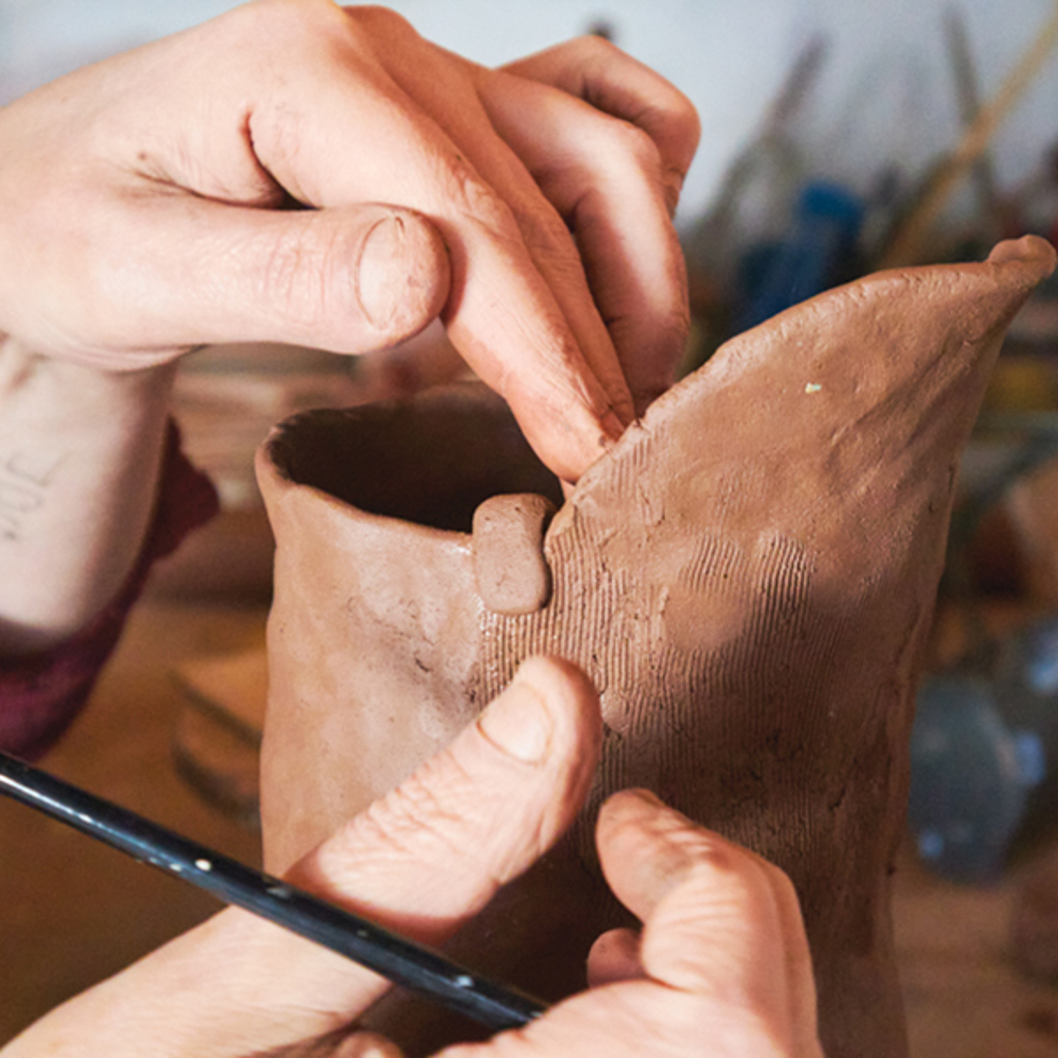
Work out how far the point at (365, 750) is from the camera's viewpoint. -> 30.1 centimetres
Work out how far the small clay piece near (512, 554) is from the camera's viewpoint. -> 27.0 centimetres
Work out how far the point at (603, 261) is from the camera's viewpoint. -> 36.4 centimetres
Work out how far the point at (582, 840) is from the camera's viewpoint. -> 29.1 centimetres
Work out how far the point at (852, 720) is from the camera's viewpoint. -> 29.7 centimetres
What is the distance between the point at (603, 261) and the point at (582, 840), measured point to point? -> 14.2 centimetres
